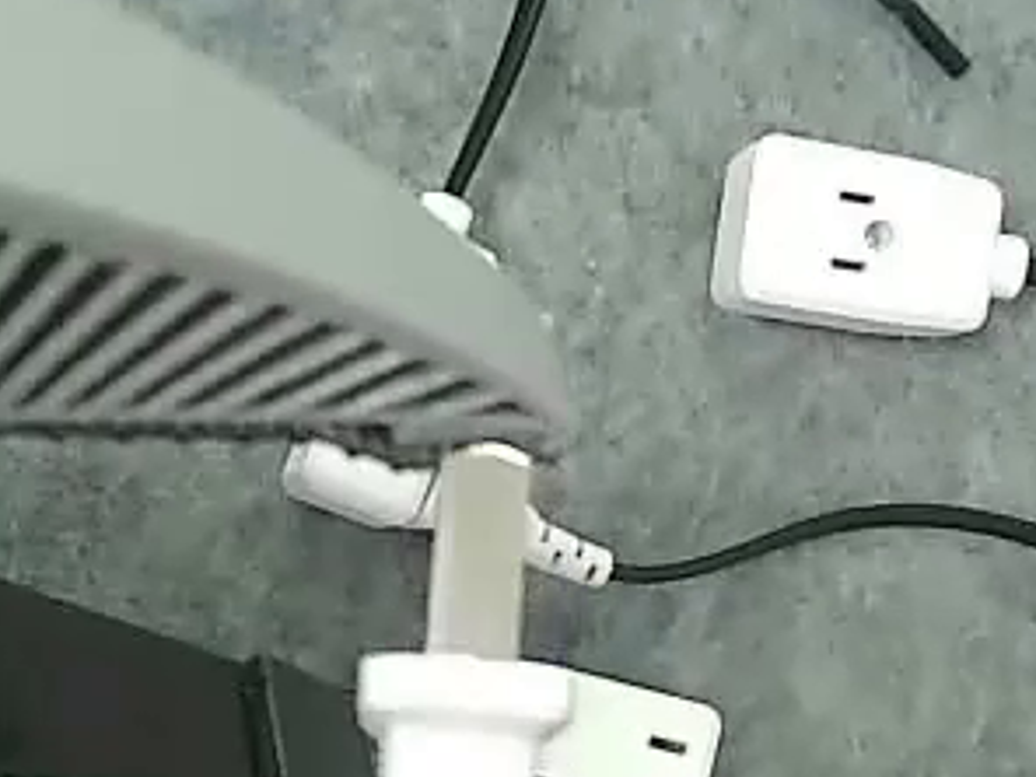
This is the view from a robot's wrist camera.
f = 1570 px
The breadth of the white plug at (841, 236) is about 0.03 m.
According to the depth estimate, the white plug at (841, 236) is 0.29 m from the camera.
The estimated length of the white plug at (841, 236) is 0.06 m.
